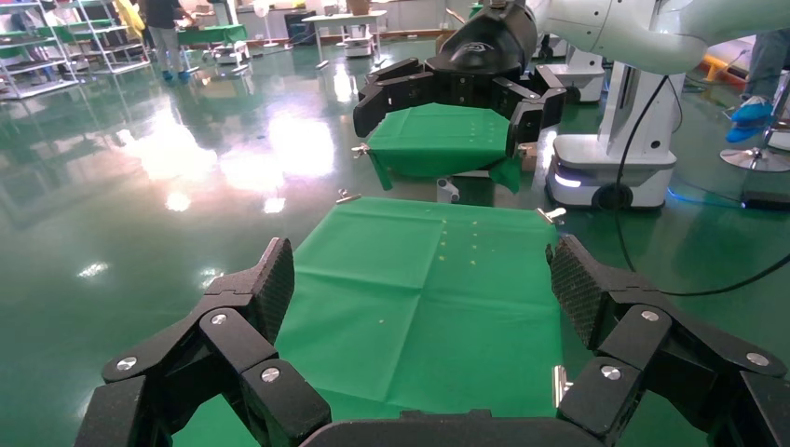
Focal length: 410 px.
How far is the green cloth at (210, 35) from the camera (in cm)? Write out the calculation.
Physical size ~ 91.5 cm
Edges: (179, 37), (246, 33)
Size in pixels = sqrt((246 - 179)**2 + (37 - 33)**2) = 67 px
Depth = focal length * physical size / size in pixels = 410 * 91.5 / 67 = 559.9 cm
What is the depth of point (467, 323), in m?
0.758
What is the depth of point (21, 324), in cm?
173.0
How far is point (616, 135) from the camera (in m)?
2.036
